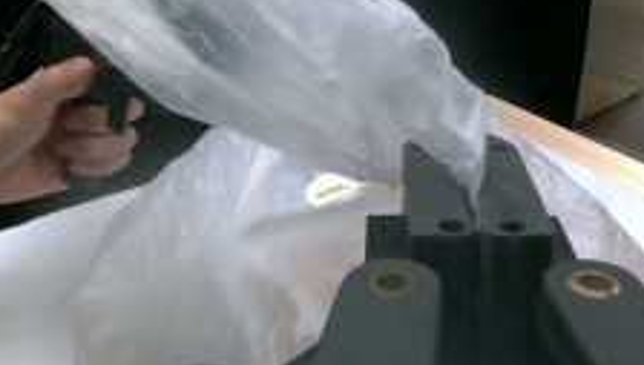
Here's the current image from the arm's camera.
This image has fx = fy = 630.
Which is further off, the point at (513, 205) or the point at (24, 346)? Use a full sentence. Given the point at (513, 205) and the point at (24, 346), the farther one from the lens is the point at (24, 346).
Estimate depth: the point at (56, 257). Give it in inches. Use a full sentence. In this image, the depth of the point at (56, 257) is roughly 21.2 in.
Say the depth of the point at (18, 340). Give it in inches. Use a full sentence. The range from the camera to the point at (18, 340) is 17.9 in.
